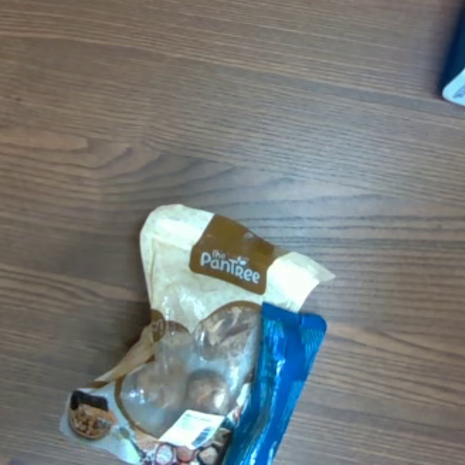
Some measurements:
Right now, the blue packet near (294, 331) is 30 cm from the gripper tips.
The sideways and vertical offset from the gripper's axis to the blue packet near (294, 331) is 6 cm right and 18 cm down.
